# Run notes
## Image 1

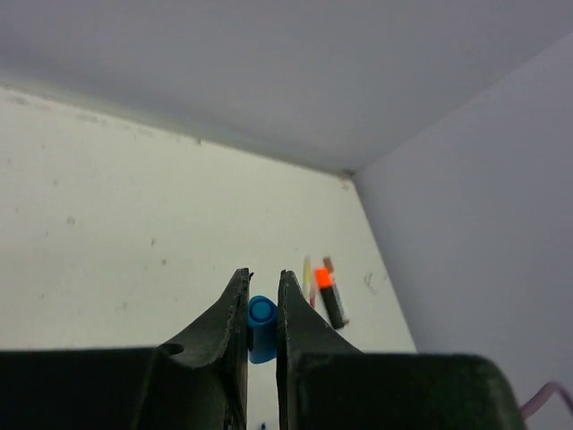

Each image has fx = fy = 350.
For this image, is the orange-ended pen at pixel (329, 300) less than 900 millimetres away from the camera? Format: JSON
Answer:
{"answer": true}
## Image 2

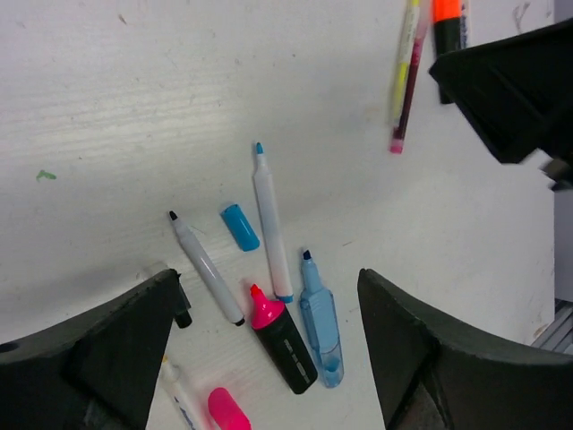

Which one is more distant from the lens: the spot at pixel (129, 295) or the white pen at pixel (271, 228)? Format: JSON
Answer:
{"answer": "white pen at pixel (271, 228)"}
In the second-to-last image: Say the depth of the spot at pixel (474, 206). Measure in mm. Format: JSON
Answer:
{"answer_mm": 731}
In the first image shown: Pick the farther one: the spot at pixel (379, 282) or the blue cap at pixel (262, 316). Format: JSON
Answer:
{"answer": "spot at pixel (379, 282)"}
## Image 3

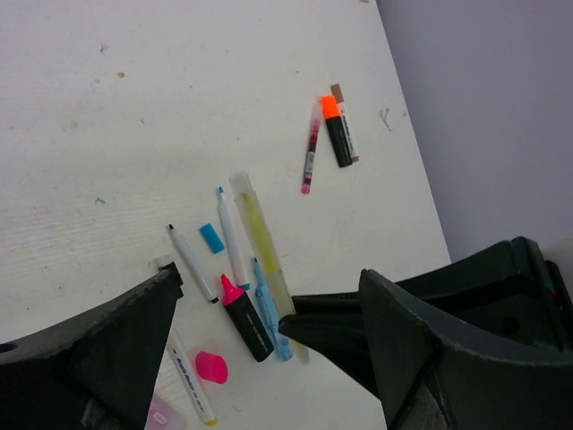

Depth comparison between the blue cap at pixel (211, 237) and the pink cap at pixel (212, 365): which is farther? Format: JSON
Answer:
{"answer": "blue cap"}
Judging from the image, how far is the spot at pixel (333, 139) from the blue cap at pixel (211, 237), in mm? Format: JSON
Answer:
{"answer_mm": 249}
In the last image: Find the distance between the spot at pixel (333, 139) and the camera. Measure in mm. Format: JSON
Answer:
{"answer_mm": 507}
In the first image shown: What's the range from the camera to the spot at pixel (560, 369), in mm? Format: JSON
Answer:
{"answer_mm": 612}
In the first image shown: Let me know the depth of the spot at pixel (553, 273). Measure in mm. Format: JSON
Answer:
{"answer_mm": 631}
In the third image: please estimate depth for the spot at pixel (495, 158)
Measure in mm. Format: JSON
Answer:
{"answer_mm": 635}
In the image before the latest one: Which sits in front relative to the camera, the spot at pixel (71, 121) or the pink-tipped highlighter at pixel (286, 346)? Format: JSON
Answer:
{"answer": "spot at pixel (71, 121)"}
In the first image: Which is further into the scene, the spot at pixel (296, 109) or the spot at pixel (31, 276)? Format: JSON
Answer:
{"answer": "spot at pixel (296, 109)"}
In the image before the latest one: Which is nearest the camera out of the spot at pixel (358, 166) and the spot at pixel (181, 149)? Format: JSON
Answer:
{"answer": "spot at pixel (181, 149)"}
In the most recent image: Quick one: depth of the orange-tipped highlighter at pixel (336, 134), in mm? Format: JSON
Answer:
{"answer_mm": 505}
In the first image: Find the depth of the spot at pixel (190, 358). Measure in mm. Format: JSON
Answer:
{"answer_mm": 63}
